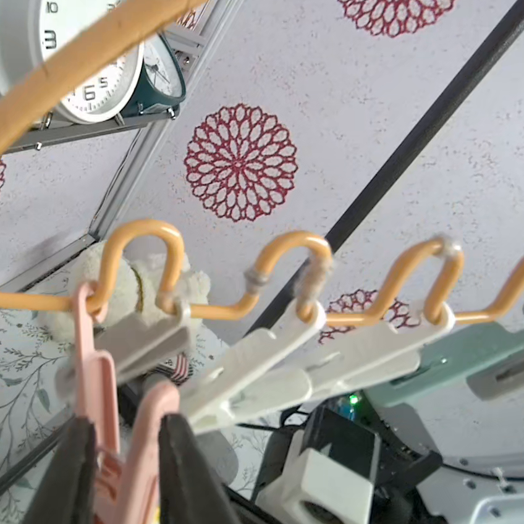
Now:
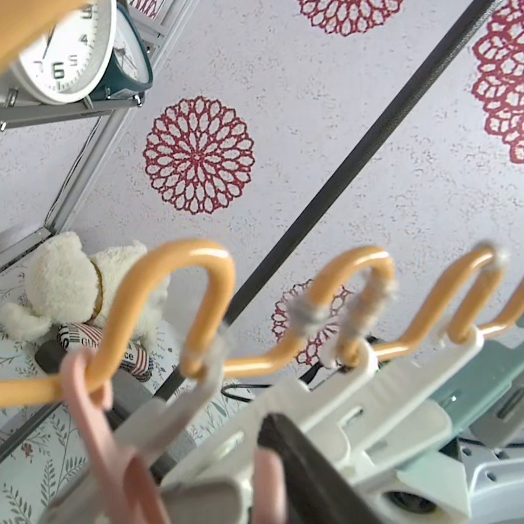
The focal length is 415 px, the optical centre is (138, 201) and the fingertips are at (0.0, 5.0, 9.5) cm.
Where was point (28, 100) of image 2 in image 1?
[62, 121]
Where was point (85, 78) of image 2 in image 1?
[115, 98]
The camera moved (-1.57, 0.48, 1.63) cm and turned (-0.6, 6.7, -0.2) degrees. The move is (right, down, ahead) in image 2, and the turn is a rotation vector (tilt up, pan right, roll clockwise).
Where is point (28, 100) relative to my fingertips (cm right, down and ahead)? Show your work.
Same point in image 1: (62, 121)
Lens distortion: small
Without the rotation = (62, 121) rotated by (0.6, -6.7, 0.2) degrees = (11, 114)
Shift in x = 11 − 28 = -17 px
Pixels from centre = 11 − 138 = -127 px
Depth = (focal length × move right − pixels from centre × move ahead) ÷ shift = (415 × (-1.57) − (-127) × 1.63) ÷ (-17) = (-651.55 − (-207.01)) ÷ (-17) = -444.54 ÷ (-17) = 26.1 cm
Right of the camera ≈ -6.9 cm
Down from the camera ≈ -6.0 cm
Offset = (right, down, depth) − fingertips = (-6.9, -6.0, 26.1) − (0.0, 5.0, 9.5) = (-6.9, -11.0, 16.6) cm
Between the fingers? no
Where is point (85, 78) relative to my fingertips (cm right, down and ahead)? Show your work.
Same point in image 1: (115, 98)
Lens distortion: small
Without the rotation = (115, 98) rotated by (0.6, -6.7, 0.2) degrees = (66, 92)
Shift in x = 66 − 85 = -19 px
Pixels from centre = 66 − 138 = -72 px
Depth = (focal length × move right − pixels from centre × move ahead) ÷ shift = (415 × (-1.57) − (-72) × 1.63) ÷ (-19) = (-651.55 − (-117.36)) ÷ (-19) = -534.19 ÷ (-19) = 28.1 cm
Right of the camera ≈ -3.6 cm
Down from the camera ≈ -7.8 cm
Offset = (right, down, depth) − fingertips = (-3.6, -7.8, 28.1) − (0.0, 5.0, 9.5) = (-3.6, -12.8, 18.6) cm
Between the fingers? no
